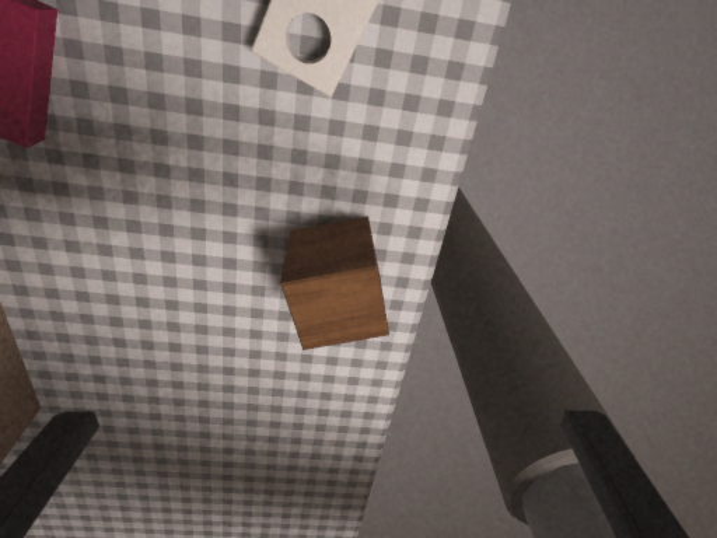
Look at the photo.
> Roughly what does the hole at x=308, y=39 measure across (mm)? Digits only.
16
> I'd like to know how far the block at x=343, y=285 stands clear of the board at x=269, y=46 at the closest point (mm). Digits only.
54
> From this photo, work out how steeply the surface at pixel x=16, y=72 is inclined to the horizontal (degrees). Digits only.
0
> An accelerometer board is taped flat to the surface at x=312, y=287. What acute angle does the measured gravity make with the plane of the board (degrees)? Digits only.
89
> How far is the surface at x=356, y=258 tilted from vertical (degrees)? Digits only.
0
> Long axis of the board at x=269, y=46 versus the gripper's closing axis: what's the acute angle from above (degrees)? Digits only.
60
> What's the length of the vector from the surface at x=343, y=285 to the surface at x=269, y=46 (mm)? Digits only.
87
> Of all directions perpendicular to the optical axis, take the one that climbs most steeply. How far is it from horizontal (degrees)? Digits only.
32
